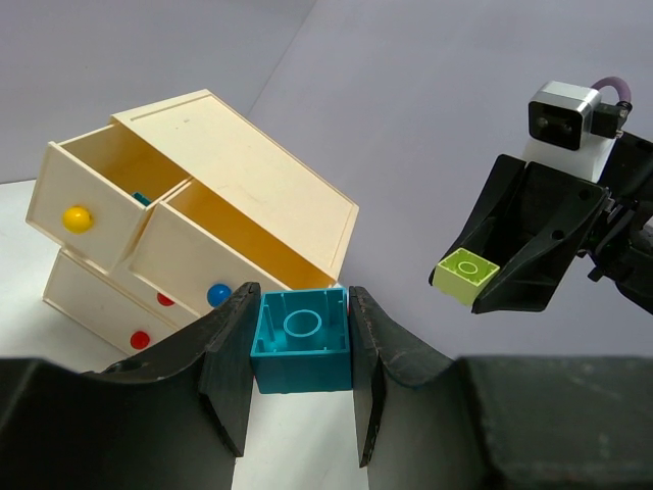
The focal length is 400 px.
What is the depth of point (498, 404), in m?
0.032
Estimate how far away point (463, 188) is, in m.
0.723
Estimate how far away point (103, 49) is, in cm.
47.0
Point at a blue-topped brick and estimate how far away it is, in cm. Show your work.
Position in the image: (300, 349)
Opposite edges: (297, 291), (302, 391)
Size in the image = √((302 − 297)² + (391 − 291)²) = 100 px
True size ≈ 3.3 cm
Depth = focal length × true size / size in the image = 400 × 3.3 / 100 = 13.2 cm
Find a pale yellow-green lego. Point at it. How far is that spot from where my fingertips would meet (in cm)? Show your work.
Where the fingertips would meet: pixel (304, 294), depth ≈ 14.9 cm
Pale yellow-green lego: pixel (463, 273), depth ≈ 27.9 cm
Ahead = object depth − fingertip depth = 27.9 − 14.9 = 13.0 cm
Right of the fingertips ≈ 10.6 cm
Down from the fingertips ≈ 0.0 cm
Distance = √(ahead² + right² + down²) = √(13.0² + 10.6² + 0.0²) = 16.8 cm
